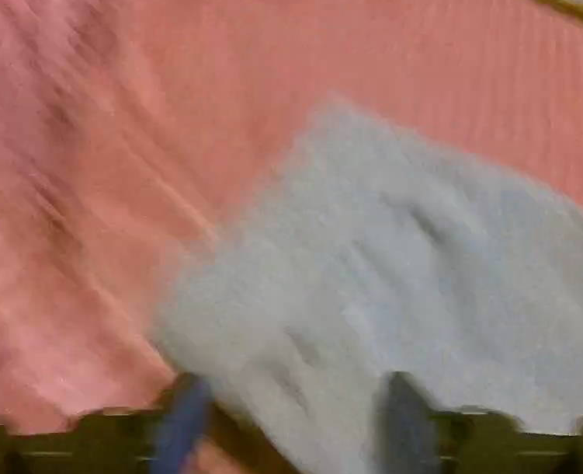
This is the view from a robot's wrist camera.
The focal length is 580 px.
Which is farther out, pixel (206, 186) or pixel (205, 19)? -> Pixel (205, 19)
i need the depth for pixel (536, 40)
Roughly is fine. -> About 43 centimeters
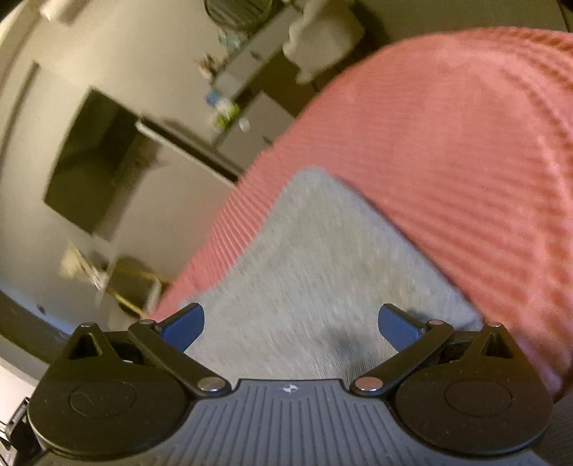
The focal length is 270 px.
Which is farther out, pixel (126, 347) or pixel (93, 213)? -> Pixel (93, 213)
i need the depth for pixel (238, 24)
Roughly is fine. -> About 125 centimeters
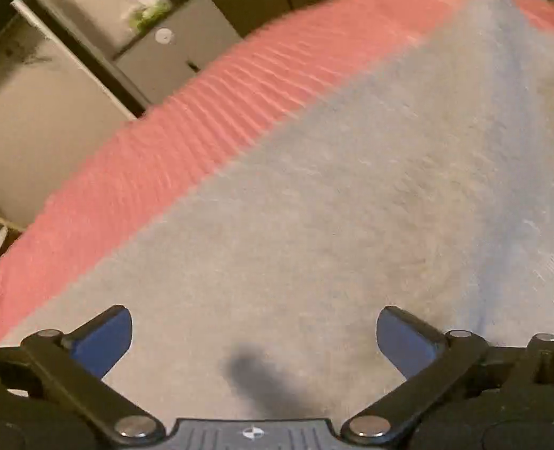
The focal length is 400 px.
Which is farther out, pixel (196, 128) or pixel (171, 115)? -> Pixel (171, 115)
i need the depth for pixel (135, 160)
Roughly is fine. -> About 41 centimeters
